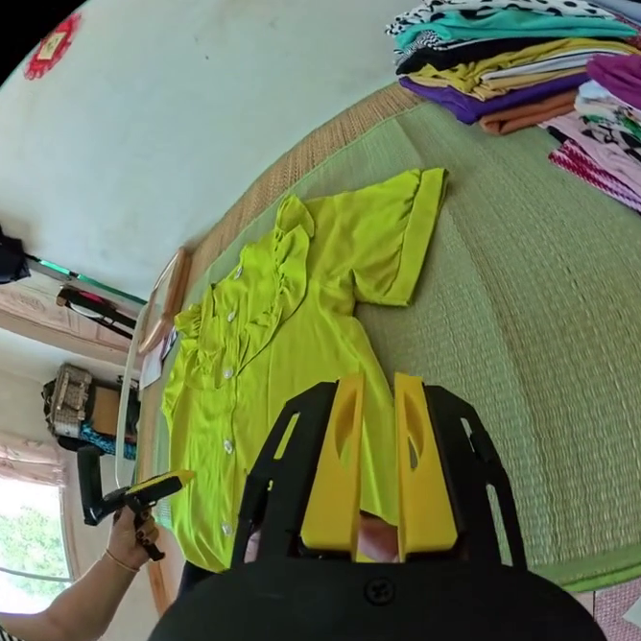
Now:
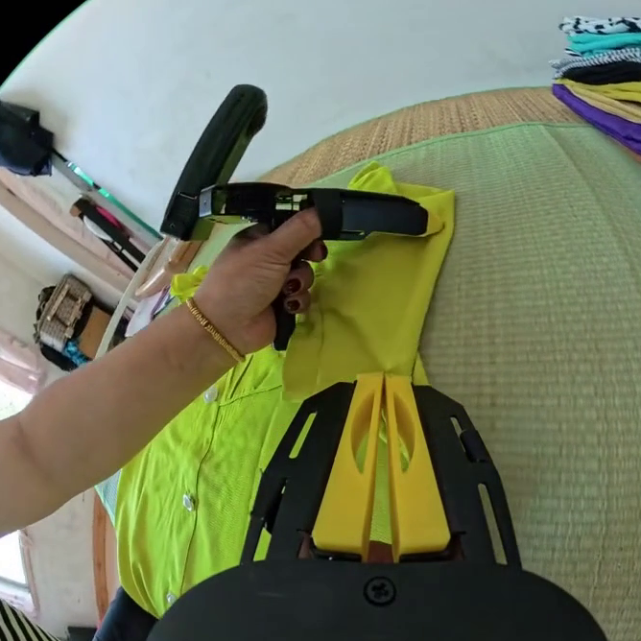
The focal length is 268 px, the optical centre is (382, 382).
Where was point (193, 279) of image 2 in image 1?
[191, 313]
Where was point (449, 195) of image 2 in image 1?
[341, 199]
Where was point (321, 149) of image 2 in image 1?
[256, 189]
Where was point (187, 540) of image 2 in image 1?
[232, 474]
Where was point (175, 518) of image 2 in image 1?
[220, 469]
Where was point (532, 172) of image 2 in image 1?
[386, 160]
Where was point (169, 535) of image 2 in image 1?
[218, 485]
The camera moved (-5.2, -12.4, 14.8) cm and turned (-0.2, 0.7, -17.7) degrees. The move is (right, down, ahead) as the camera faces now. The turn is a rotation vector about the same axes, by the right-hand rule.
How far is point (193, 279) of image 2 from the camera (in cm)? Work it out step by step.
In image 1: (191, 313)
Lens distortion: too large to triangulate
Depth ≈ 45.3 cm
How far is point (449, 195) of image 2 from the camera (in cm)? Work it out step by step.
In image 1: (341, 199)
Lens distortion: too large to triangulate
Depth ≈ 25.0 cm
